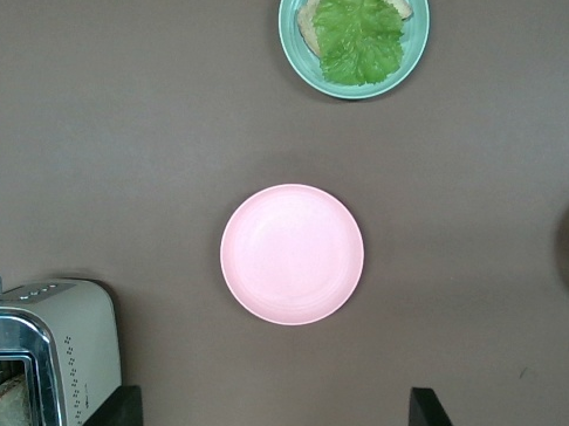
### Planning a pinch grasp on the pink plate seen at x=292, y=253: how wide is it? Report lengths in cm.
20 cm.

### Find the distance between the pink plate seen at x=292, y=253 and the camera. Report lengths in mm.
652 mm.

